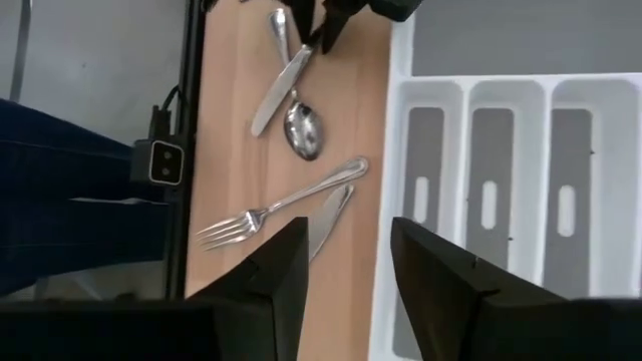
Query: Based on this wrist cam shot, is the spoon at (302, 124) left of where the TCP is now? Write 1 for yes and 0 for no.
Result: 1
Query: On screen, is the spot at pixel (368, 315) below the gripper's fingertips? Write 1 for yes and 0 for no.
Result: 1
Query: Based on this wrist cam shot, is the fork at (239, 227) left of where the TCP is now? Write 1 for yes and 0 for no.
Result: 1
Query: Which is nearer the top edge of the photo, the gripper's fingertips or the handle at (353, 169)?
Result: the handle at (353, 169)
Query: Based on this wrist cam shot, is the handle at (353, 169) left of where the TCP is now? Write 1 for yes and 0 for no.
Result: 0
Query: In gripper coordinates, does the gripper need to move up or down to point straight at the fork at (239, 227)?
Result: down
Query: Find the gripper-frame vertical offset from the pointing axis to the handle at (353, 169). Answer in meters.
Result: 0.049 m down
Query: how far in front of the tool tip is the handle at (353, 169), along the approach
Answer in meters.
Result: approx. 0.211 m
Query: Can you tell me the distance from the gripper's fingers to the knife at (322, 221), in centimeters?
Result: approx. 21.9 cm
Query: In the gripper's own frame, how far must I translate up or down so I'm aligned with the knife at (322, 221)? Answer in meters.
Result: 0.097 m down
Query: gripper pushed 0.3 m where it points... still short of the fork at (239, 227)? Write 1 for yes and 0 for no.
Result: 0
